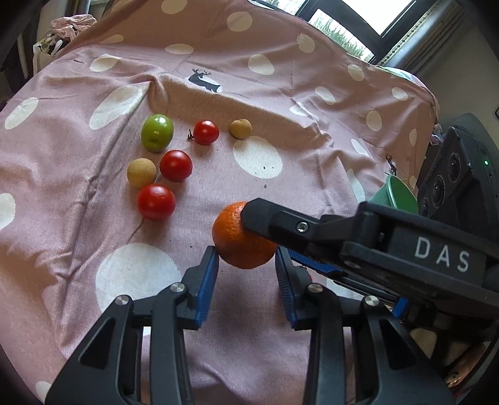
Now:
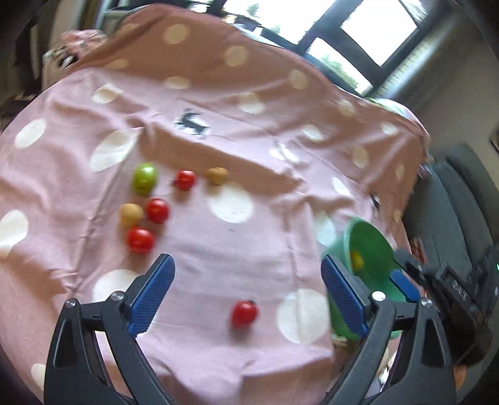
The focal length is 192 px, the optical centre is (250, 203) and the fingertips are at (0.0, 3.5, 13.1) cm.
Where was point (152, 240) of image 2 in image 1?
[172, 202]
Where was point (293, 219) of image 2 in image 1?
[326, 175]
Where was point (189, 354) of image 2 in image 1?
[234, 348]
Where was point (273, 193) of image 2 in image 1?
[301, 148]
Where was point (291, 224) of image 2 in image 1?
[326, 180]
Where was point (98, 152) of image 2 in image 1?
[98, 112]
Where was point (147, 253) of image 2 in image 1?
[166, 219]
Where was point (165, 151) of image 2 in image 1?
[177, 105]
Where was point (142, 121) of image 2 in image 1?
[149, 76]
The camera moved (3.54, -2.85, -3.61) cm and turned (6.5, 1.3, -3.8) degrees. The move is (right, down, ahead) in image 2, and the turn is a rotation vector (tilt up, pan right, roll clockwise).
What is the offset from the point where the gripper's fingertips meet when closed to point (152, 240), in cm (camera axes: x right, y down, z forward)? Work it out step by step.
In image 1: (172, 202)
Lens distortion: too large to triangulate
Depth by eye: about 17.2 cm
Right of the camera: about -9.7 cm
Down from the camera: about 3.7 cm
From the fingertips = (right, down, depth) - fingertips = (-9.7, 3.7, 17.2) - (0.0, 3.5, 13.1) = (-9.7, 0.2, 4.1) cm
Would the fingertips close on that exact spot? no
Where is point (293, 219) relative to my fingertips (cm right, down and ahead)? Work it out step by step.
In image 1: (326, 175)
Lens distortion: too large to triangulate
Depth by eye: about 28.7 cm
Right of the camera = (x - centre x) * depth / focal length = (293 - 250) * 28.7 / 192 = 6.4 cm
Down from the camera = (y - centre y) * depth / focal length = (219 - 203) * 28.7 / 192 = 2.4 cm
From the fingertips = (right, down, depth) - fingertips = (6.4, 2.4, 28.7) - (0.0, 3.5, 13.1) = (6.4, -1.1, 15.6) cm
Would the fingertips close on that exact spot? no
